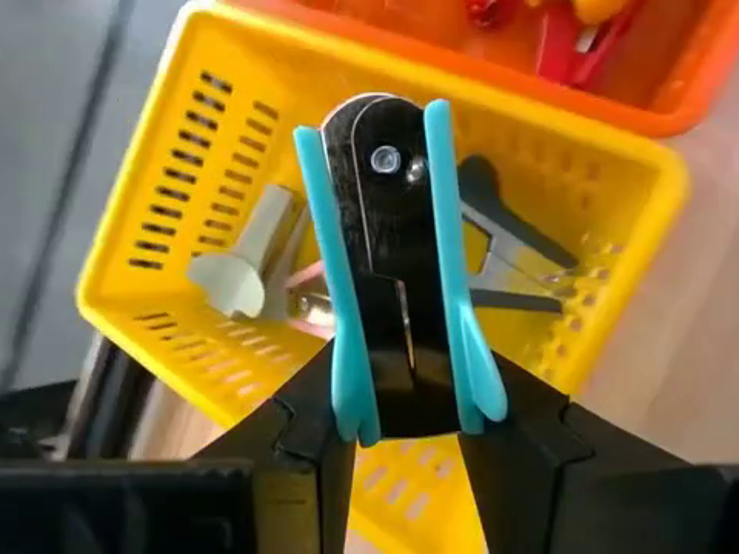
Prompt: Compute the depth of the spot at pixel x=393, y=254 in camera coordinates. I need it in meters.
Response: About 0.079 m

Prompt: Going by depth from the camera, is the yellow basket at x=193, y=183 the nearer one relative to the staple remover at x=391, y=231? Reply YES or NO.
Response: NO

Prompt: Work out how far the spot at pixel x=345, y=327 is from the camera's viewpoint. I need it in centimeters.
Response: About 7.8 cm

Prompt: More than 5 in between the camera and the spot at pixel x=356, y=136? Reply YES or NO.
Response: NO

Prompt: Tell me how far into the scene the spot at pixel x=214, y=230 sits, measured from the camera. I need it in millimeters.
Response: About 194 mm

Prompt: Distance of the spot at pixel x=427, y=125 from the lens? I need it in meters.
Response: About 0.076 m

